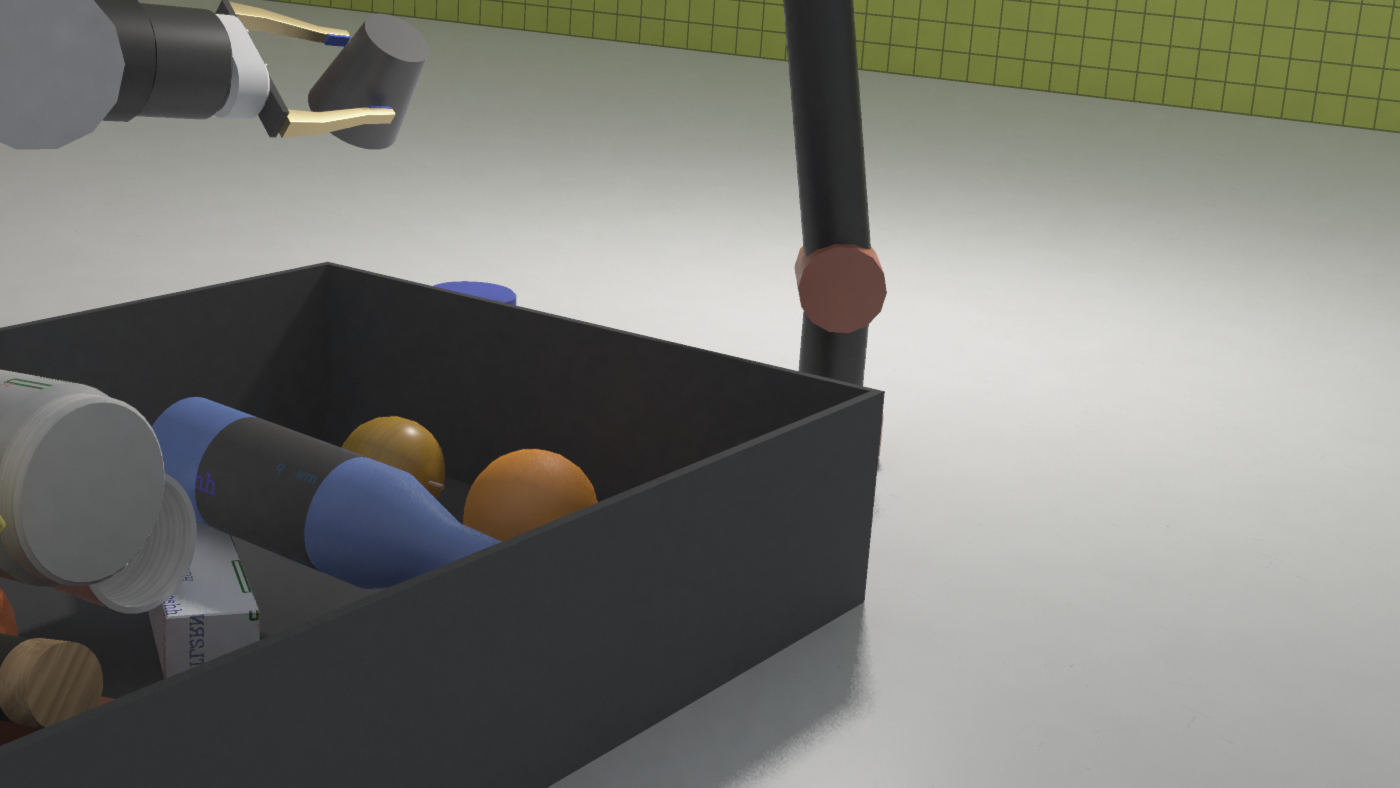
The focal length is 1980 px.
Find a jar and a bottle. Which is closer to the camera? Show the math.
Jar: pixel (73, 482), depth ≈ 78.4 cm
Bottle: pixel (308, 497), depth ≈ 94.5 cm
Comparison: 78.4 < 94.5
Closer: jar
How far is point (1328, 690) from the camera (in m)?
1.007
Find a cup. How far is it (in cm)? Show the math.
Pixel: (373, 78)
Opposite edges: (339, 54), (407, 108)
Span in the image = √((407 − 339)² + (108 − 54)²) = 87 px
True span ≈ 6.1 cm
Depth = focal length × true span / span in the image = 1980 × 6.1 / 87 = 138.8 cm
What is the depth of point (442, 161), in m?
2.330
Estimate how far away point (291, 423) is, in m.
1.248
